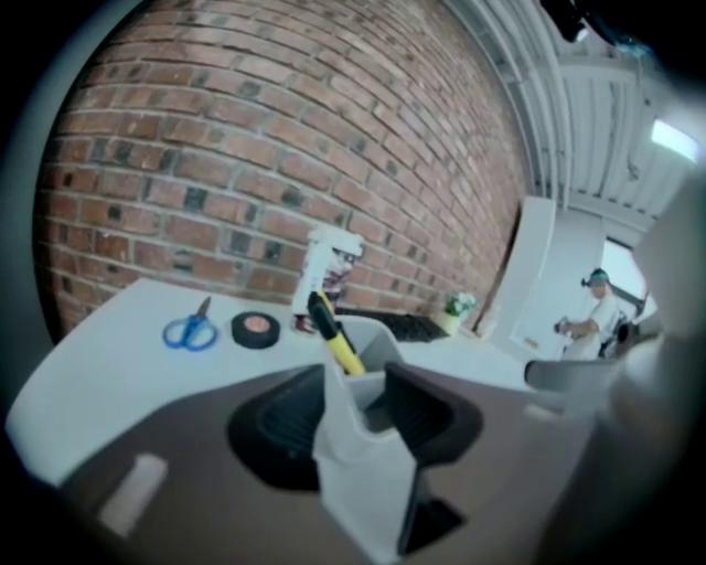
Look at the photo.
Prompt: How far away from the viewer does point (474, 263) sit? Report lengths in cm. Leave out the unit.
Response: 77.5

Prompt: Find the distance between point (310, 338) and point (359, 347). Report lengths in cm. Leave out the unit.
Response: 10.3

Prompt: From where this photo was taken, how far away is point (327, 329)? Report lengths in cm. Leave out the unit.
Response: 11.1

Prompt: Point (501, 315) is it farther from camera than point (468, 233)?
Response: yes

Prompt: What's the distance from my viewpoint to point (359, 347)? Report lengths in cm. Leave out the unit.
Response: 20.6

